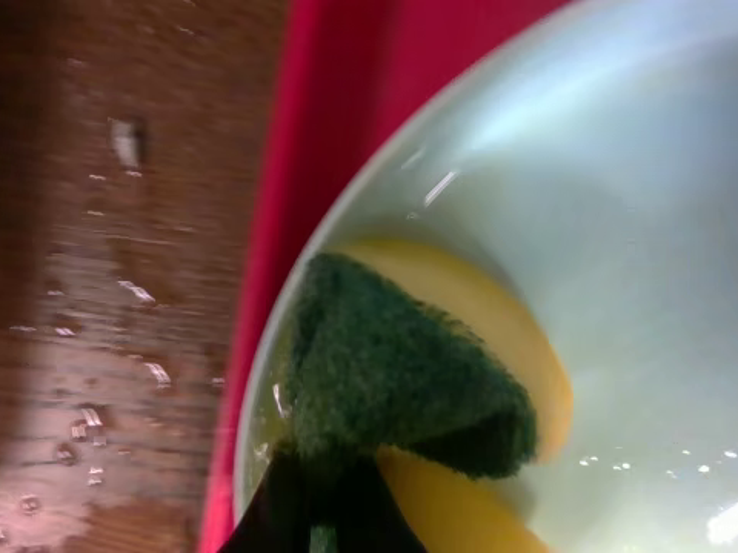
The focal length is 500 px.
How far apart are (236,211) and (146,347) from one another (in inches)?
1.52

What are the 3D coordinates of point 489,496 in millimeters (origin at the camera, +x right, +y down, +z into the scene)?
(26, 49, 112)

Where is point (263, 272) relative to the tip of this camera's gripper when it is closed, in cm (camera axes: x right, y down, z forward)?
(-1.4, -3.5, 1.0)

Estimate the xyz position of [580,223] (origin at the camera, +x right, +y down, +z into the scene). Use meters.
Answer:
(0.042, -0.011, 0.103)

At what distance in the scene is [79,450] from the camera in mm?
117

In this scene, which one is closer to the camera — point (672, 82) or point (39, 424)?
point (672, 82)

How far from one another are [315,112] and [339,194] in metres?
0.017

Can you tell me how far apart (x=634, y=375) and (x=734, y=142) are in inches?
1.91

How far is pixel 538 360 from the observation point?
4.22 inches

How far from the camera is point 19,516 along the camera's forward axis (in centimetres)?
12.1

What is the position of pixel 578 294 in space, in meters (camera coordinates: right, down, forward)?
(0.043, 0.004, 0.106)

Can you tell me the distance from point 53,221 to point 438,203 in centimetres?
8.6

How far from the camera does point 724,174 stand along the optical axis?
0.323ft

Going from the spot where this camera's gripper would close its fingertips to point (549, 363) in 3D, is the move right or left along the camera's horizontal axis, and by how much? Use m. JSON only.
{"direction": "right", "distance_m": 0.046}

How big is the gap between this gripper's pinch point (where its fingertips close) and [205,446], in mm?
36

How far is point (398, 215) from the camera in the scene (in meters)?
0.104

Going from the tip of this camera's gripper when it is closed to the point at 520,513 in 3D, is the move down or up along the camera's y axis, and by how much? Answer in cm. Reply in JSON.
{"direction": "down", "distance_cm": 1.9}

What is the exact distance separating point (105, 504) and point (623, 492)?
0.121 meters

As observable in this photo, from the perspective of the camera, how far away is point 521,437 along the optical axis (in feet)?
0.358

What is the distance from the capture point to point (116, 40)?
3.94 inches

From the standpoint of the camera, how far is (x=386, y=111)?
100 millimetres

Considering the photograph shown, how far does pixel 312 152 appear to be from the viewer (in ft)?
0.331

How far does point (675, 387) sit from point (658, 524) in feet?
0.100
